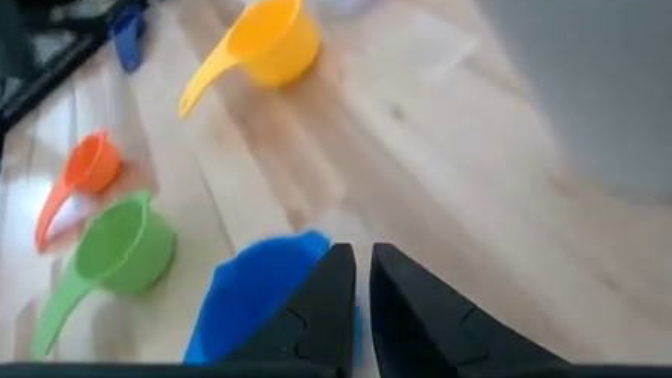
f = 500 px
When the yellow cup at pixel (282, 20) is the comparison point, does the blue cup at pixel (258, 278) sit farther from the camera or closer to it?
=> closer
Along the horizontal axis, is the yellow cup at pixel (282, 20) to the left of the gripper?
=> yes
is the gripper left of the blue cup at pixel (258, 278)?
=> no
